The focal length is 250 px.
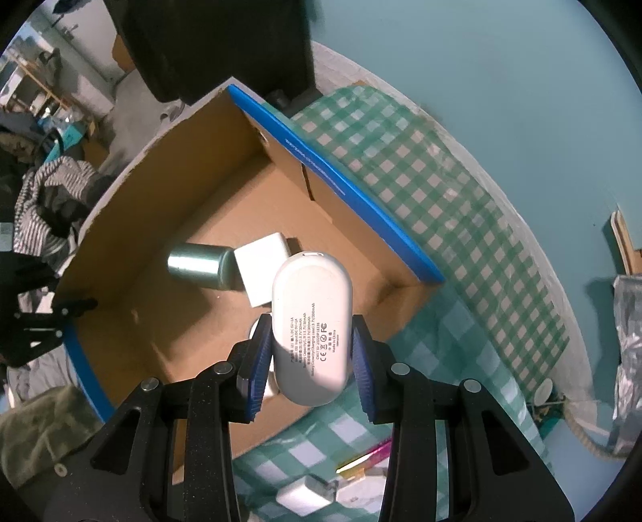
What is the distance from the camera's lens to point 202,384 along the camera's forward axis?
0.066 m

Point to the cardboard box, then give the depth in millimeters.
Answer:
(168, 321), 253 millimeters

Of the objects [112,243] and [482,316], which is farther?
[482,316]

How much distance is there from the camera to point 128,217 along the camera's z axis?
0.191 metres

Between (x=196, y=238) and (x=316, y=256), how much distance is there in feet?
0.685

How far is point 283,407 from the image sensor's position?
161mm

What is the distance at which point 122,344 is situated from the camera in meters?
0.234

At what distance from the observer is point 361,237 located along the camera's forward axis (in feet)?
0.652

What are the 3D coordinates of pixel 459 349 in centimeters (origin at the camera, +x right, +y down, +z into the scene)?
(16.0, 9.7, 22.0)

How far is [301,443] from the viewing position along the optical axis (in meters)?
0.221

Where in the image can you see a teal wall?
(501, 80)

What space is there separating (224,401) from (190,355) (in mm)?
221

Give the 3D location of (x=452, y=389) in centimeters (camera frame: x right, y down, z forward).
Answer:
(4.8, 4.4, 6.6)

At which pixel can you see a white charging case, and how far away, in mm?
(311, 321), 102 mm

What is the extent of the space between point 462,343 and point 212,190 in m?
0.331

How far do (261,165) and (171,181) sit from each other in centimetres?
10.6

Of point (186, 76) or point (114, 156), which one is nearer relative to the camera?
point (186, 76)

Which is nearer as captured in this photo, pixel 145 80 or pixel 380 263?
pixel 380 263

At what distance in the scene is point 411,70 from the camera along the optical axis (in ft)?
1.564

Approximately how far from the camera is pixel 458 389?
0.063 metres
